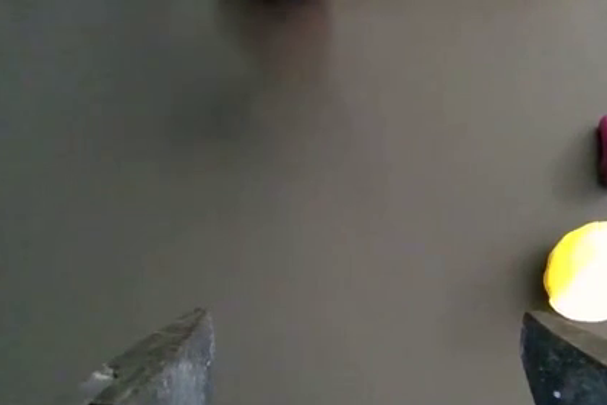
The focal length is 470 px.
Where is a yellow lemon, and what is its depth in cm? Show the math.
Pixel: (600, 268)
Edges: (597, 222), (597, 321)
Size in the image = 321 - 222 = 99 px
True size ≈ 5.7 cm
Distance from the camera = focal length × true size / size in the image = 470 × 5.7 / 99 = 27.1 cm
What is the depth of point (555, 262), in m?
0.269
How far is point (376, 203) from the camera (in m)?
0.291
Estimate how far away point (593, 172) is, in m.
0.323
